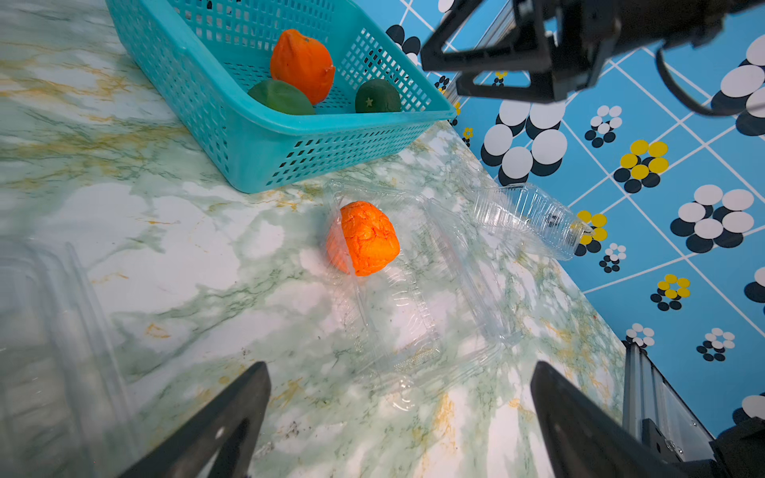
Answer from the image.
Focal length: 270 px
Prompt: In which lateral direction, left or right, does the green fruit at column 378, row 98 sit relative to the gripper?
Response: Left, I think.

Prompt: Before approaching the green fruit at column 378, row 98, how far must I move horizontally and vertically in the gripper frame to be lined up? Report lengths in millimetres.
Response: Move 25mm to the left and 65mm up.

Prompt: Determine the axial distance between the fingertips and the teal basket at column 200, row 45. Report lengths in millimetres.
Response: Looks like 118mm.

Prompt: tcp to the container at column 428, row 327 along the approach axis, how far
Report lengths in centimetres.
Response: Something like 14.0cm.

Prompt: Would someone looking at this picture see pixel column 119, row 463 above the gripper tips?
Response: No.

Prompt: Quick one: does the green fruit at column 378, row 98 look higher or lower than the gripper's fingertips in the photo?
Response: In the photo, the green fruit at column 378, row 98 appears higher than the gripper's fingertips.

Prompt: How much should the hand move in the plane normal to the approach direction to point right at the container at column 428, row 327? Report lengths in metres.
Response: It's 0.035m to the right and 0.126m down.

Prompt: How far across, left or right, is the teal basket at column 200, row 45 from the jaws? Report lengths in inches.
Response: Should be 4.4in to the left.

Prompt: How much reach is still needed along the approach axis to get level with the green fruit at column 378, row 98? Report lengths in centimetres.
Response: About 37.4cm, forward only.

